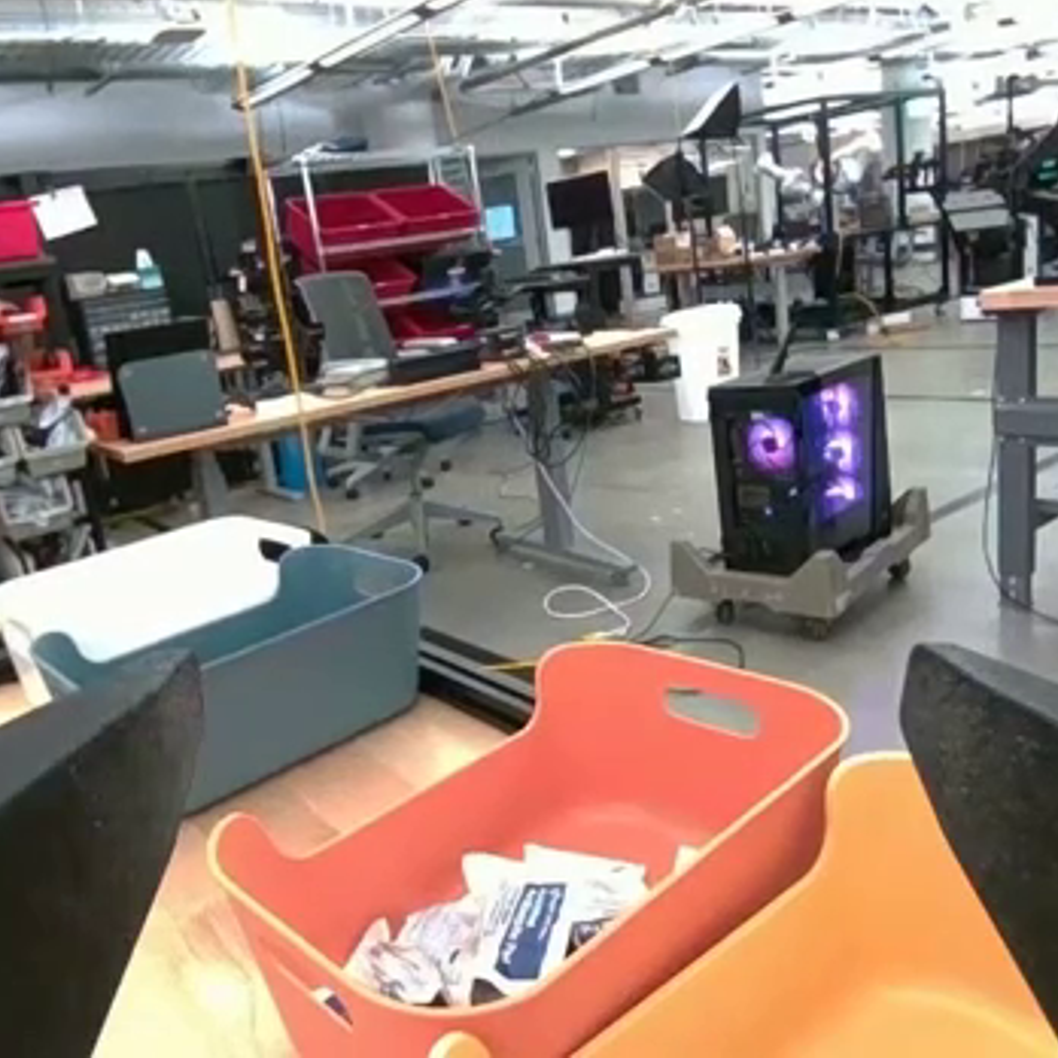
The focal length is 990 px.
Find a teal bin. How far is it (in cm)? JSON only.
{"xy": [311, 658], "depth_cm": 52.3}
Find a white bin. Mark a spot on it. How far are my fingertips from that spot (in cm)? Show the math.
Where the fingertips would meet: at (549, 684), depth ≈ 10.9 cm
White bin: at (162, 585), depth ≈ 69.3 cm
Forward = object depth − fingertip depth = 69.3 − 10.9 = 58.4 cm
Right of the fingertips ≈ -21.6 cm
Down from the fingertips ≈ 2.9 cm
Distance = √(forward² + right² + down²) = √(58.4² + (-21.6)² + 2.9²) = 62.3 cm
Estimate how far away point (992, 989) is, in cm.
31.0
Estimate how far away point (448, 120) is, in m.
4.814
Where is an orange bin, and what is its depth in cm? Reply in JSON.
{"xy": [621, 782], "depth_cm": 43.8}
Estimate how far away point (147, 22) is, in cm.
443.4
